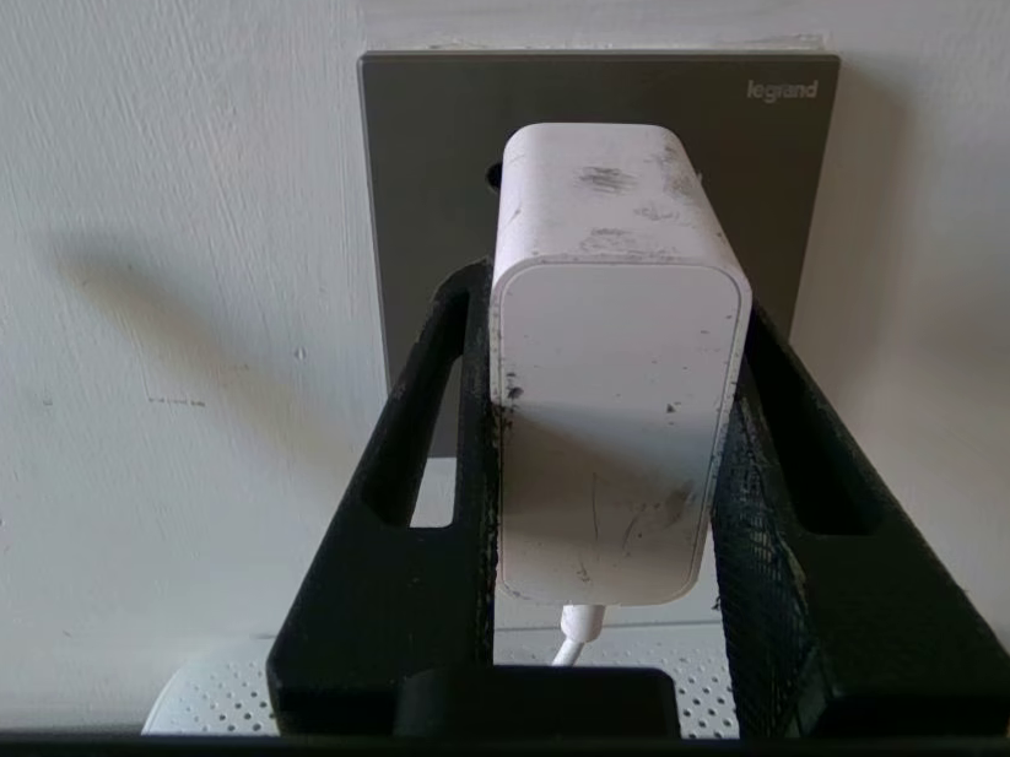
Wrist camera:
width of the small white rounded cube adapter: 0.030 meters
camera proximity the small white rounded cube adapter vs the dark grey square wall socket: The small white rounded cube adapter
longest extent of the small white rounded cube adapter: 0.074 meters
